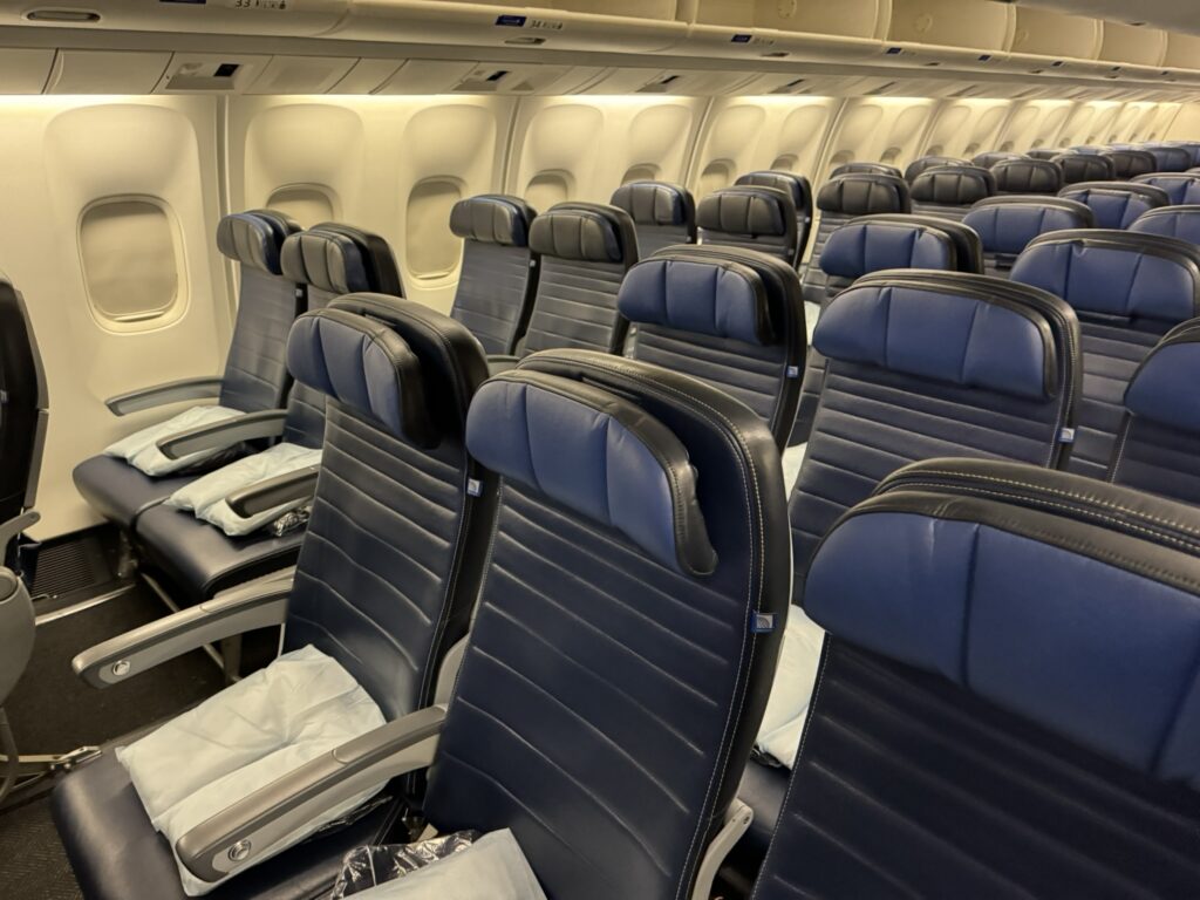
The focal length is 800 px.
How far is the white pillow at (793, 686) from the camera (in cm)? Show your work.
Endpoints: (810, 618), (774, 760)
Physical size: about 31.7 cm
Size in pixels = sqrt((810 - 774)^2 + (760 - 618)^2) = 146 px
Distance from the camera = focal length * physical size / size in pixels = 800 * 31.7 / 146 = 173.7 cm
